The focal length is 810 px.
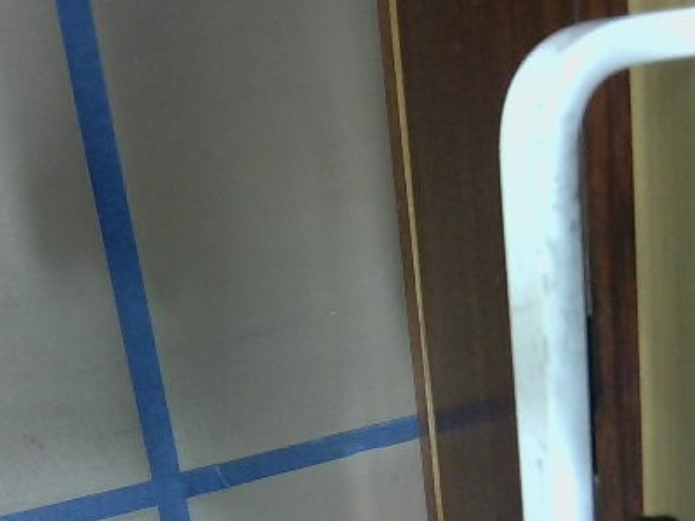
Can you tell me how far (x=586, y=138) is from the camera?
16.3 centimetres

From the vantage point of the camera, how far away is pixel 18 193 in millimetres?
247

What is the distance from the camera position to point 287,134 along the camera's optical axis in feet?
0.886

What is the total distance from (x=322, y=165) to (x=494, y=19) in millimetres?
93

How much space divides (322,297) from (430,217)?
0.164 ft

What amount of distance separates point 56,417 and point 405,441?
0.417 feet

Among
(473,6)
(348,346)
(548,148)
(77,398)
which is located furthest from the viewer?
(348,346)

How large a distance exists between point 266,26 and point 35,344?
0.419 ft

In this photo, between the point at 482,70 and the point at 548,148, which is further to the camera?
the point at 482,70

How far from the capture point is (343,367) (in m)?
0.294

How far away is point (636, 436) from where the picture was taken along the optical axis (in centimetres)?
16.8

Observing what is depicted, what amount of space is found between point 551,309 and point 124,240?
169mm

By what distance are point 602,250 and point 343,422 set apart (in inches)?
6.08

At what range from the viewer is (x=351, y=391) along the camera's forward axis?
297mm

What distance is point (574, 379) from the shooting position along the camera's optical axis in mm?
132

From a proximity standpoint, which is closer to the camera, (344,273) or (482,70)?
(482,70)

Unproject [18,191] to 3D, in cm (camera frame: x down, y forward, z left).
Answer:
(-2.1, 24.7, 10.3)

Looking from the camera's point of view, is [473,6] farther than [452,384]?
No

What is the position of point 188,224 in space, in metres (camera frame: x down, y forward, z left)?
(-0.012, 0.266, 0.053)

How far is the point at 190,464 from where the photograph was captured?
0.929 feet

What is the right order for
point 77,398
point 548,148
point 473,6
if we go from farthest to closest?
point 77,398, point 473,6, point 548,148

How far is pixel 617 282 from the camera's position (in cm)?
16.5

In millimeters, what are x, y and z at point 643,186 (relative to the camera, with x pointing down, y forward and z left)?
(-13, 147, -53)
